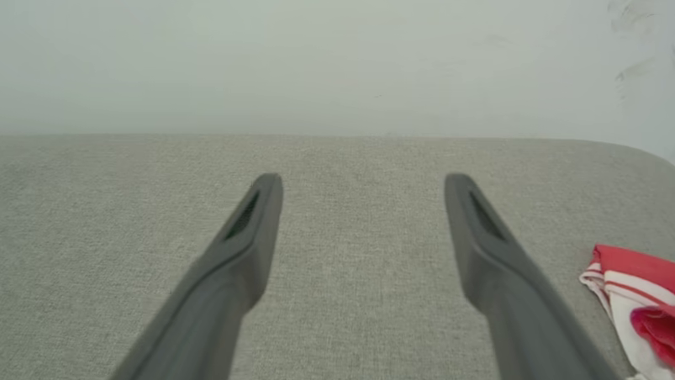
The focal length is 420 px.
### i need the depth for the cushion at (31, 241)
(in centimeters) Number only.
33.7

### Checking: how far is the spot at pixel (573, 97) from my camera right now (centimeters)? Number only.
58.7

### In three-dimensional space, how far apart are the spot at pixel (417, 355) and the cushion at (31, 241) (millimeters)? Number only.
310

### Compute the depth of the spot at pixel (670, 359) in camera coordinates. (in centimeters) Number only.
21.8

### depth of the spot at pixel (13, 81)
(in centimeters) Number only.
67.2

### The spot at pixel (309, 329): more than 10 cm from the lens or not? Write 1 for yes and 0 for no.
1

